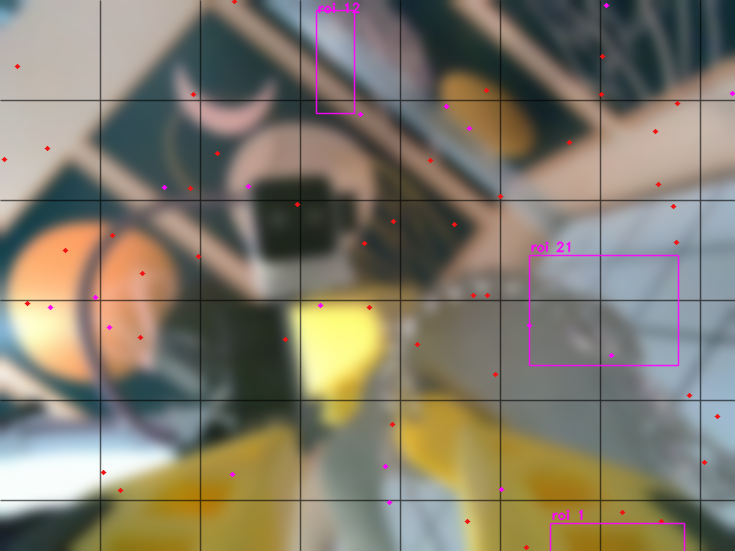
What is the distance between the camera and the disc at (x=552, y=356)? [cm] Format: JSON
{"value_cm": 14.1}
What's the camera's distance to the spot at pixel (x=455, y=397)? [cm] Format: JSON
{"value_cm": 13.8}
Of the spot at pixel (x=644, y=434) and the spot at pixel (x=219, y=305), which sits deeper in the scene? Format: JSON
{"value": "spot at pixel (x=219, y=305)"}
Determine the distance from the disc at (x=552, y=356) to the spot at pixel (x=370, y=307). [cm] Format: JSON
{"value_cm": 5.9}
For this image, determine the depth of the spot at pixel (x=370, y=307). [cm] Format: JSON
{"value_cm": 14.7}
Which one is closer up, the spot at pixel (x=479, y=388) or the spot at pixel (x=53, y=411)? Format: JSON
{"value": "spot at pixel (x=479, y=388)"}
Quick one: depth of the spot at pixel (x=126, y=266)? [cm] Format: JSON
{"value_cm": 74.3}
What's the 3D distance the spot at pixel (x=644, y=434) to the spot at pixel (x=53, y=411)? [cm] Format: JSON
{"value_cm": 84.8}
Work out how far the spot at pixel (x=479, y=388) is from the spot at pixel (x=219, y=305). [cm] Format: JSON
{"value_cm": 19.0}
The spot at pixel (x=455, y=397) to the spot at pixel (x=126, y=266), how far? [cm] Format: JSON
{"value_cm": 74.0}
